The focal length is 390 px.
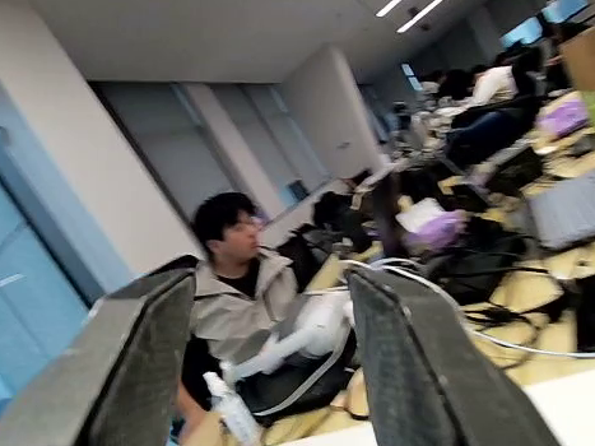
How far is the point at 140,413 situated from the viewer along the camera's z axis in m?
0.064

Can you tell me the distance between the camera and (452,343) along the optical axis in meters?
0.063

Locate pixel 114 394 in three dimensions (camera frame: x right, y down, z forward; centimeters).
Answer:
(-2.8, 2.6, 5.6)

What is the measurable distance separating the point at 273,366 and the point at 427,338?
0.769m

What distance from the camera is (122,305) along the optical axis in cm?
7.0

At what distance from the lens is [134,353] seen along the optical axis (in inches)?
2.44

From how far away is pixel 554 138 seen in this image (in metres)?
1.381

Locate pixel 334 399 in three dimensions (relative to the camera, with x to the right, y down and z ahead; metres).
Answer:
(0.060, 0.288, 0.614)

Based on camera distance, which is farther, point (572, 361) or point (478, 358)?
point (572, 361)

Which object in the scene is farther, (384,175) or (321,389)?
(384,175)

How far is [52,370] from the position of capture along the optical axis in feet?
0.188

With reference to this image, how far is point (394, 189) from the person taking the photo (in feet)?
3.523

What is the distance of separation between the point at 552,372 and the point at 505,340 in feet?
0.310

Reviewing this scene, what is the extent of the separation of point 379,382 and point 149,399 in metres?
0.045

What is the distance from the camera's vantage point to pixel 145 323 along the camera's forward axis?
67mm

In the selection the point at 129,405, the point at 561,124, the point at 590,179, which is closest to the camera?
the point at 129,405

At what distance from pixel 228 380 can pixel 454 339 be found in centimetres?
81.0

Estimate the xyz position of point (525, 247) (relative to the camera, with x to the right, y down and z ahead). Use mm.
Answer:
(416, 48, 739)

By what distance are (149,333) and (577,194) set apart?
961mm

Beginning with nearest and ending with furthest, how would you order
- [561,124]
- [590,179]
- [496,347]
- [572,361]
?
[572,361]
[496,347]
[590,179]
[561,124]

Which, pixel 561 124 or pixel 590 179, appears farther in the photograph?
pixel 561 124

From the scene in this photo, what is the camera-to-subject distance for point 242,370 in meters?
0.757

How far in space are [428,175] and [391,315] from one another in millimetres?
1162
